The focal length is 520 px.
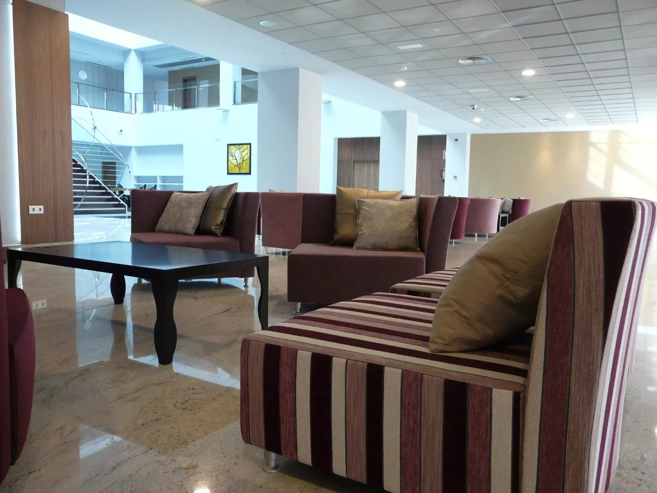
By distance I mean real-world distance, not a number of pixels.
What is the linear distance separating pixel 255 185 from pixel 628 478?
43.9 feet

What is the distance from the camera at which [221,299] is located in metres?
3.86

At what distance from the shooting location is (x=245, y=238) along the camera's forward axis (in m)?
4.38

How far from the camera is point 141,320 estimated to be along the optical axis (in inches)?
126

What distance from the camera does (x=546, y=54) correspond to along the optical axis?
761 cm

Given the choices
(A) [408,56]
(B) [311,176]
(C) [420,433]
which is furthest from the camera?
(B) [311,176]

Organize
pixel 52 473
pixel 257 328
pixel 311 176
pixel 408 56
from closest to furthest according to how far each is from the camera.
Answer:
pixel 52 473 < pixel 257 328 < pixel 408 56 < pixel 311 176

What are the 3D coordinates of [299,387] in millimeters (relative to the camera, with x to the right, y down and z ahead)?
(-81, 388, 1438)

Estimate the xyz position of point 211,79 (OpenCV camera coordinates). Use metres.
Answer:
(-3.49, -4.97, 15.62)

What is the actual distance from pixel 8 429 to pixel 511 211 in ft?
40.3

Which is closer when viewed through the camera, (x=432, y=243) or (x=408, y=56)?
(x=432, y=243)

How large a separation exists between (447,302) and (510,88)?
969cm

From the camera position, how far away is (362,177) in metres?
15.5

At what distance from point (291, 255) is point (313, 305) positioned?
0.56 meters

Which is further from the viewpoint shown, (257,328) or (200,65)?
(200,65)

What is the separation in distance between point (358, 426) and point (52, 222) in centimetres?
635

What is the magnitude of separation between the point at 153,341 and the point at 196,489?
1454 mm

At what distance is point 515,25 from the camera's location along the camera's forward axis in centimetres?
648

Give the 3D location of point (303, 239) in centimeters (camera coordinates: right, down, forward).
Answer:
(-19, -5, 393)

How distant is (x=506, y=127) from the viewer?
1533 centimetres

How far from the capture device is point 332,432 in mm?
1394

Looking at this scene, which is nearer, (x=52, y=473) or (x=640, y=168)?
(x=52, y=473)

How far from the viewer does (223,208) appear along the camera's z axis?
4.41m
